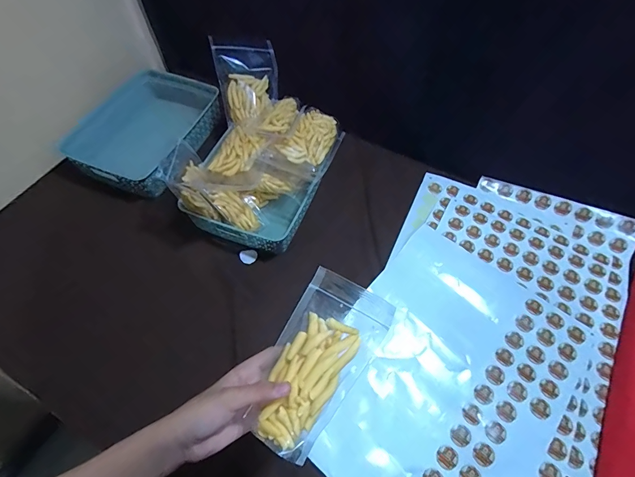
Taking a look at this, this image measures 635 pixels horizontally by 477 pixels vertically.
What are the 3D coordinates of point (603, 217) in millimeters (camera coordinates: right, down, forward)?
(581, -42, 735)

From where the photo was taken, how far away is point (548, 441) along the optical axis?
0.551 meters

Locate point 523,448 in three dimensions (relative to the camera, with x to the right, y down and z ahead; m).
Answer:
(0.313, 0.318, 0.548)

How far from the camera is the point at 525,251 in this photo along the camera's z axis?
0.722 meters

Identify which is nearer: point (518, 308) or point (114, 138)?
point (518, 308)

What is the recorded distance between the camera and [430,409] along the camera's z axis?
57.7 centimetres

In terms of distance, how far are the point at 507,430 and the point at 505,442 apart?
1.7cm

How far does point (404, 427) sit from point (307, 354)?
318 mm

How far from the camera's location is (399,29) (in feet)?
2.504

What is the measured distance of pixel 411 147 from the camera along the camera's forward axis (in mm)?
901

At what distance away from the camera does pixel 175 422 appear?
0.324 metres

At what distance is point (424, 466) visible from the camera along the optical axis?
53.8cm

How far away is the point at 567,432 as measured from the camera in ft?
1.827

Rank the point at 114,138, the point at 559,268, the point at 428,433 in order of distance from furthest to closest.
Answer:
1. the point at 114,138
2. the point at 559,268
3. the point at 428,433

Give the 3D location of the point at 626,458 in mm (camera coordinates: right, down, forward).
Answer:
(460, 327, 537)

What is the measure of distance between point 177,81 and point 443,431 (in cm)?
93.7

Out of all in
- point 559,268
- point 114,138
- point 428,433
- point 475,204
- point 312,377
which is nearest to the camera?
point 312,377

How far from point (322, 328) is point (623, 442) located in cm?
54.7

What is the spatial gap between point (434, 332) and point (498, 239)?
0.247 meters

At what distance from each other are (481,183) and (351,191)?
304mm

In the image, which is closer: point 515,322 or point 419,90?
point 515,322

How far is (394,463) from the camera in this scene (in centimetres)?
54.0

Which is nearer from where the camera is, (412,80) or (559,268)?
(559,268)
